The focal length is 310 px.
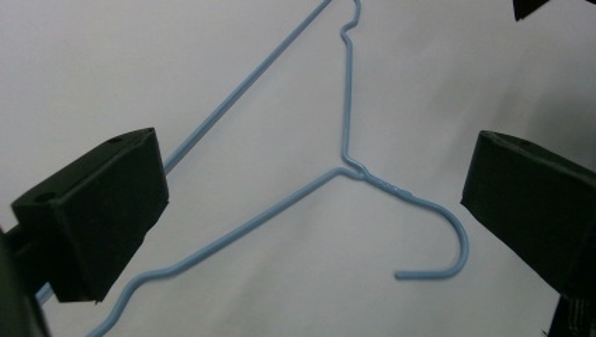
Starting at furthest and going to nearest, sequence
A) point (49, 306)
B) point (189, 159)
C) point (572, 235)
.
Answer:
point (189, 159) > point (49, 306) > point (572, 235)

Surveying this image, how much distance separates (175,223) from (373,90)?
0.188 metres

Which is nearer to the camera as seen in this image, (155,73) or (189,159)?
(189,159)

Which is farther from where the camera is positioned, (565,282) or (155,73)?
(155,73)

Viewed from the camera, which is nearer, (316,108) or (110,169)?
(110,169)

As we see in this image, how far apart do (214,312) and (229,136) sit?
0.385ft

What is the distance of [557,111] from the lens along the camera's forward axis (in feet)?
0.891

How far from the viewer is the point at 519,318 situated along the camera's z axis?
0.597ft

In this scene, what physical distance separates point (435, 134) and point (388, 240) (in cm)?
10.2

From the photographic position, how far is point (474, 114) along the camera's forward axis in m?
0.260

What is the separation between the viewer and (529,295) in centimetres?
18.9

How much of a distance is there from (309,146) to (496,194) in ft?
0.519

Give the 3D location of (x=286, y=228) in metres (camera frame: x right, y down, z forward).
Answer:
(-0.008, 0.038, 0.195)

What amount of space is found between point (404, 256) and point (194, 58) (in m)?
0.225

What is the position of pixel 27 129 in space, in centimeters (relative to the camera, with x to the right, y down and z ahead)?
(-18.7, -2.7, 20.9)

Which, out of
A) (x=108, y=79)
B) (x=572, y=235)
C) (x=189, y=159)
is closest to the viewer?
(x=572, y=235)

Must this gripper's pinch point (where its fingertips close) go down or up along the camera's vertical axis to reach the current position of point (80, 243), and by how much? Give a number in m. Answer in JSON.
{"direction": "down", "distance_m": 0.019}

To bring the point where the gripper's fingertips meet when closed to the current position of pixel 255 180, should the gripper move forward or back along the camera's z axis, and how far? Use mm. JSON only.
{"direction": "forward", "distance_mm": 101}

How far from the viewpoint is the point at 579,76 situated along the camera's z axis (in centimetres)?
29.7

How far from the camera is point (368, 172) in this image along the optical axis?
0.723ft

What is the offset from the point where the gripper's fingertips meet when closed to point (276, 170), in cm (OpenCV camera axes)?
(-2.0, 0.6, 10.7)

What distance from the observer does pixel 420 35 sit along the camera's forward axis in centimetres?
30.5

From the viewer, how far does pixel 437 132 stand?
246mm

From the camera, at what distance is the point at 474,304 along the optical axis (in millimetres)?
183

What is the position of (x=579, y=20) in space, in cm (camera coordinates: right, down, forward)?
(31.8, -16.8, 34.4)

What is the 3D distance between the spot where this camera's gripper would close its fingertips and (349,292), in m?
0.109

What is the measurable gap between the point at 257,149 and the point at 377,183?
0.088 metres
